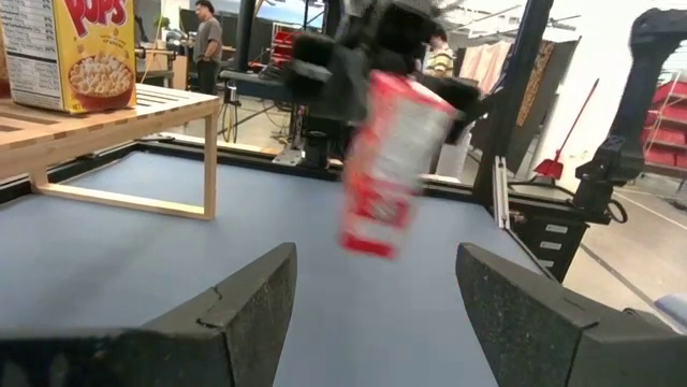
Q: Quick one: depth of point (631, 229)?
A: The distance between the lens and point (631, 229) is 330.6 centimeters.
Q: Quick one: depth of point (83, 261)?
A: The distance between the lens and point (83, 261) is 36.0 centimeters.
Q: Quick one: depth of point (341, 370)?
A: The distance between the lens and point (341, 370) is 28.3 centimeters.
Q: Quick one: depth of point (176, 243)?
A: The distance between the lens and point (176, 243) is 41.9 centimeters.
